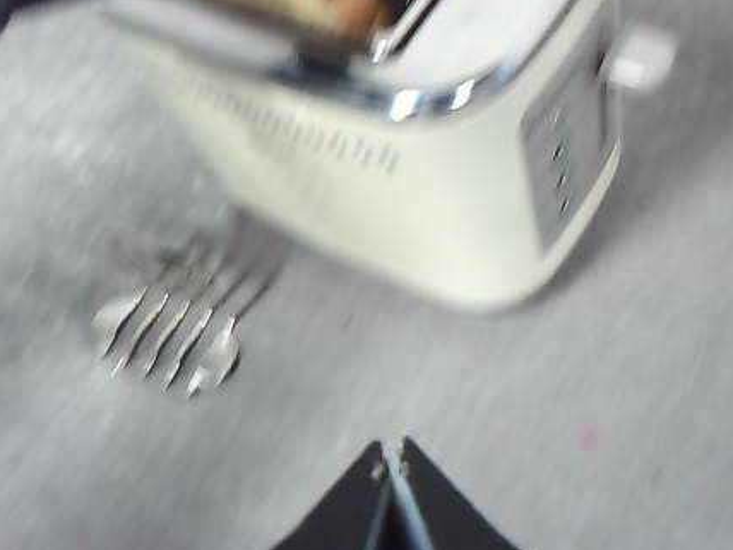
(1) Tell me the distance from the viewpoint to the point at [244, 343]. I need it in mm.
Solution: About 490 millimeters.
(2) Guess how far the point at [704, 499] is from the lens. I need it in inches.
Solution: That's 14.5 inches.
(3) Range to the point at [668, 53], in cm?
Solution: Close to 33.8 centimeters.
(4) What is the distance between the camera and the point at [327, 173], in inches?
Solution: 15.0 inches or so.
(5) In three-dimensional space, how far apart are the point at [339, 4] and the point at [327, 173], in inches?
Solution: Close to 3.3 inches.
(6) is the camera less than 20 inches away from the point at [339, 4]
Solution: Yes.
